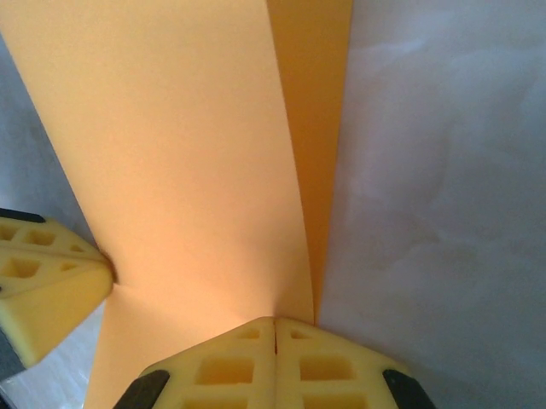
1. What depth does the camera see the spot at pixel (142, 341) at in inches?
The depth is 5.6 inches.
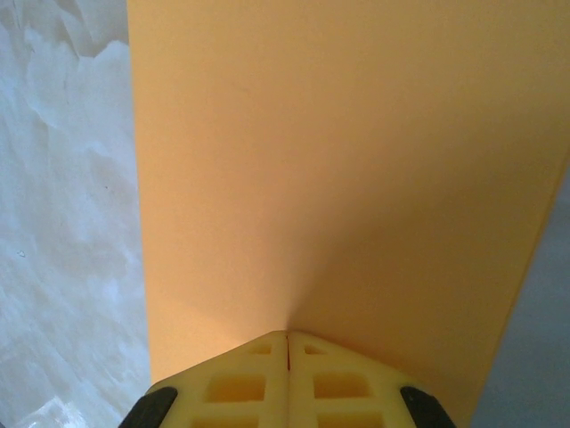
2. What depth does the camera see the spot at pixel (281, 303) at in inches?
The depth is 3.6 inches.
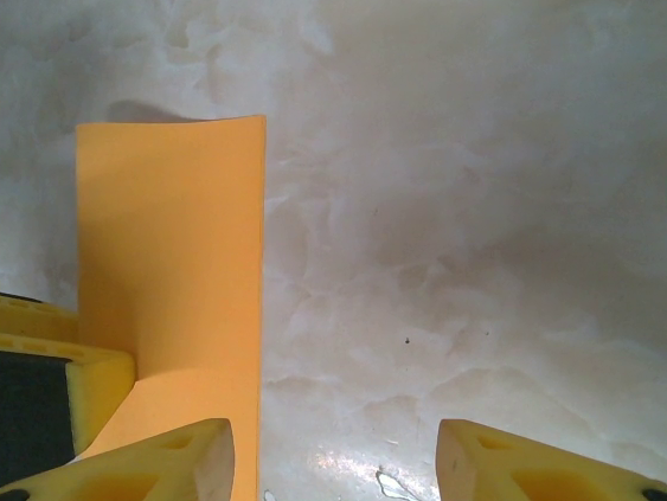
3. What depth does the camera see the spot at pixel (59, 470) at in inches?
The depth is 2.7 inches.
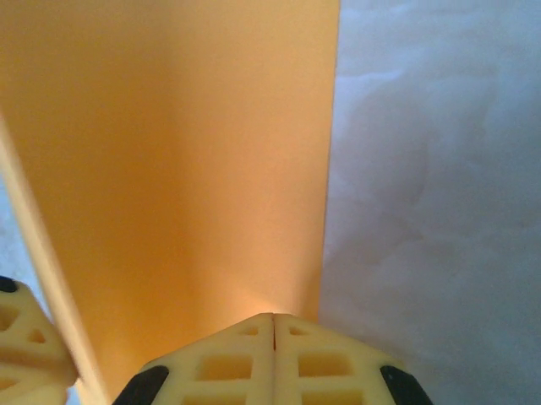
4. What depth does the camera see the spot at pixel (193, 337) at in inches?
The depth is 5.0 inches.
